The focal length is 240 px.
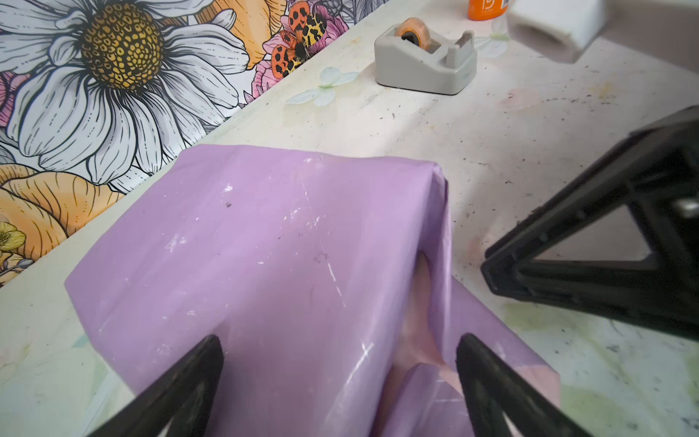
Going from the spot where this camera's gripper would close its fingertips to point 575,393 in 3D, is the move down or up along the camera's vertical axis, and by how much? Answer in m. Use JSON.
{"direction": "down", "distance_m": 0.031}

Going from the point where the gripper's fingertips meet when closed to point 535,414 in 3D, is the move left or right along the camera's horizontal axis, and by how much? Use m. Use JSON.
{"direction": "right", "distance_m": 0.049}

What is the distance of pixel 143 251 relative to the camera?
0.147 meters

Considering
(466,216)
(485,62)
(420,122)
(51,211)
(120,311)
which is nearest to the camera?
(120,311)

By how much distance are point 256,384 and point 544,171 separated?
23.3 centimetres

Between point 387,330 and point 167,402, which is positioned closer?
point 167,402

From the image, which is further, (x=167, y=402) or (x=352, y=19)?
(x=352, y=19)

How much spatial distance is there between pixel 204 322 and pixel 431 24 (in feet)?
1.632

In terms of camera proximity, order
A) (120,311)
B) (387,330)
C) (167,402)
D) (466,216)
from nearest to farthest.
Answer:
(167,402) → (387,330) → (120,311) → (466,216)

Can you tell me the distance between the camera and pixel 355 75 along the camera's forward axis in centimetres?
37.6

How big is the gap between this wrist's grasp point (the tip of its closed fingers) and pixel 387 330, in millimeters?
20

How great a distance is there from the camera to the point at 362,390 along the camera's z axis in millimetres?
86

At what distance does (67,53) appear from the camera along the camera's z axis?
29.5cm

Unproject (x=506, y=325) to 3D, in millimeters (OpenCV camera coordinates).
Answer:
(95, 62, 140)

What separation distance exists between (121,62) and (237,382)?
0.426 metres

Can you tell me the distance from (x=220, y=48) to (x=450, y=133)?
384mm

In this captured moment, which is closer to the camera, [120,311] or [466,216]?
[120,311]

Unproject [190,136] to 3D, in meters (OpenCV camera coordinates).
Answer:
(-0.257, -0.119, 0.421)

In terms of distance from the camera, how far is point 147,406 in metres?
0.064

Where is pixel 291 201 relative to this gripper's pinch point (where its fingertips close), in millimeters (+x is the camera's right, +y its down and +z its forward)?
(-28, -56, 48)

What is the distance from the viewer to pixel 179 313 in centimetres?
11.7

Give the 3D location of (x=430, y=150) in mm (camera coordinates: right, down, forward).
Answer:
(88, -54, 239)

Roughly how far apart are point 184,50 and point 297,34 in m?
0.209

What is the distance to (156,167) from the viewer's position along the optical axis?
0.406 meters

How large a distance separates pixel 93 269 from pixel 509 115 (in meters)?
0.347

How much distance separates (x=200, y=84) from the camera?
1.312ft

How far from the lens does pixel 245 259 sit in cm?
12.7
